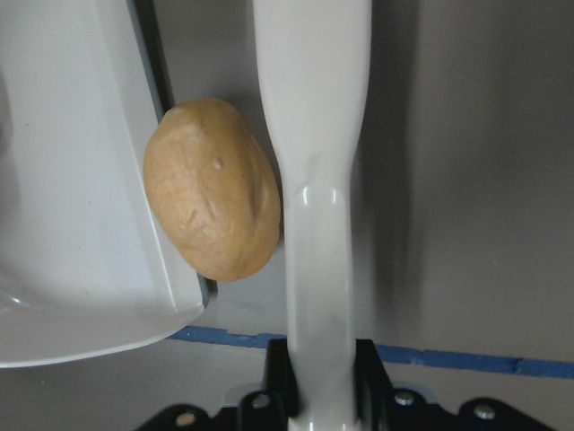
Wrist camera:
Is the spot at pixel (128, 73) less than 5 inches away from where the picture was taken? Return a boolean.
False
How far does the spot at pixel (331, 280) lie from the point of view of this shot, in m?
0.140 meters
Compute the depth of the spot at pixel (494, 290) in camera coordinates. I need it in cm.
22.9 centimeters
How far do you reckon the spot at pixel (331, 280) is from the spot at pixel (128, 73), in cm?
17.9 centimeters
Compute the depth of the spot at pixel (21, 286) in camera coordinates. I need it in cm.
27.6 centimeters
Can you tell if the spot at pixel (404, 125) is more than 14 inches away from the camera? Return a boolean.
False
